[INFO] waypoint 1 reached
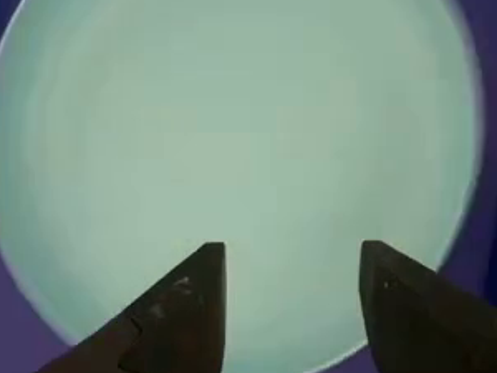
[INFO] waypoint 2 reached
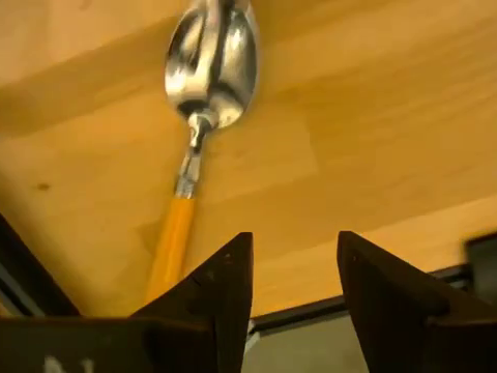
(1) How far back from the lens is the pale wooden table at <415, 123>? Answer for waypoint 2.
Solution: It's about 171 millimeters away.
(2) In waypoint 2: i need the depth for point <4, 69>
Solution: I'd say 170 millimeters.
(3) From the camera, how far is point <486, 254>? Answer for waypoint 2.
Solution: It's 201 millimeters away.
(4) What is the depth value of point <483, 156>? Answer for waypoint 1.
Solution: It's roughly 255 millimeters from the lens.
